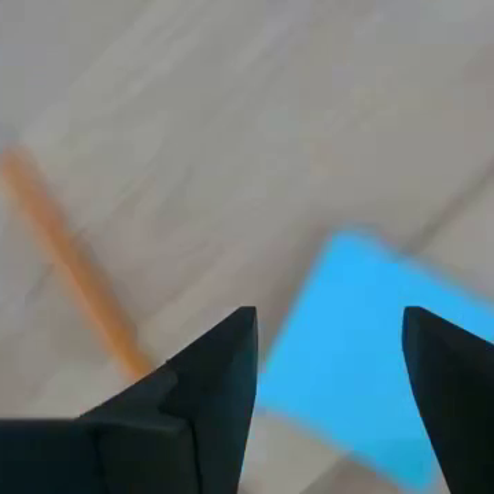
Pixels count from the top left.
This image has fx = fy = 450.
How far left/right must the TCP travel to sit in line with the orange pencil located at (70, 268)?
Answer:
10 cm left, roughly.
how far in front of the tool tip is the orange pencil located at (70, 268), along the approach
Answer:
7 cm.
